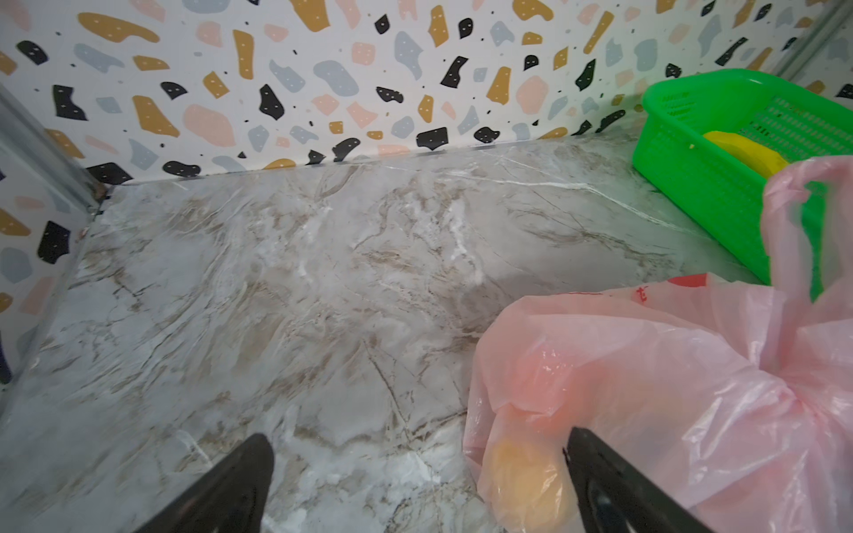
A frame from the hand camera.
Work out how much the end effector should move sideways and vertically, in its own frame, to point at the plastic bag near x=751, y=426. Right 0.159 meters, down 0.037 meters.
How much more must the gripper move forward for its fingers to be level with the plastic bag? 0.036 meters.
